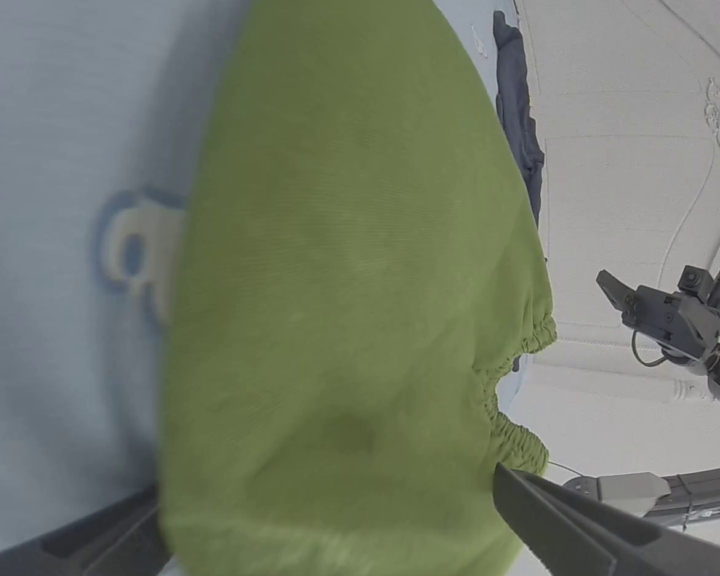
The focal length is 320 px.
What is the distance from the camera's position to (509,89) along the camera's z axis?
1.511 feet

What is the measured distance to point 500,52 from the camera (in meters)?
0.434

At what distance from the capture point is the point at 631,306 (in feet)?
0.925

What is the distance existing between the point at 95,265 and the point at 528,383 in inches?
37.24

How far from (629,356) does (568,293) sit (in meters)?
0.231

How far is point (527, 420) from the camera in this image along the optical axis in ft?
2.601

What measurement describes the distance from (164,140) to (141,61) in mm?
21

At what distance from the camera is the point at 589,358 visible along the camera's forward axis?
0.710m

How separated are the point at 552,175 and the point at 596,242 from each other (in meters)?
0.212

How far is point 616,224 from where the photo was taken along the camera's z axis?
2.218ft

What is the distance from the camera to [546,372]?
30.42 inches

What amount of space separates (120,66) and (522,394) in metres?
0.975

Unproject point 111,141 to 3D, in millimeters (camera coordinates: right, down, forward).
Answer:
(-53, -33, 55)

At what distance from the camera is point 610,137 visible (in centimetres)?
67.0

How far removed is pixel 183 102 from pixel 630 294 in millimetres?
406

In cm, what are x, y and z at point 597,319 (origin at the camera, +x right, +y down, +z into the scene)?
(60.5, 6.8, 70.2)

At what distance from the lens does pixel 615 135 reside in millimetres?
662

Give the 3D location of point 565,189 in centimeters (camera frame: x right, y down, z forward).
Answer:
(54.3, -26.7, 74.9)
